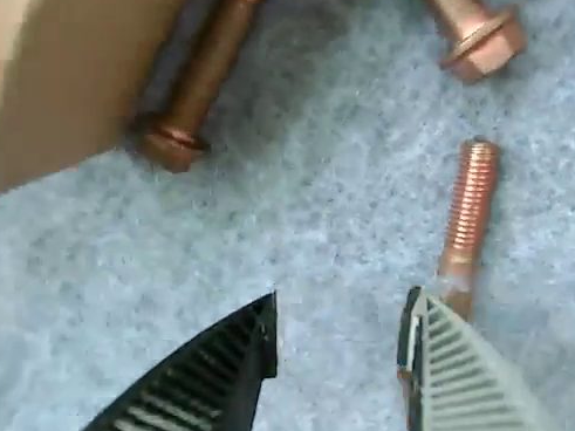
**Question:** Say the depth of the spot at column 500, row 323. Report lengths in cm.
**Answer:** 14.2 centimeters

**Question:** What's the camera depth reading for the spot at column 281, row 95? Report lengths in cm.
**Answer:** 13.1 centimeters

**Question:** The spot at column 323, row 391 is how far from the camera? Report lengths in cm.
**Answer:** 15.8 centimeters

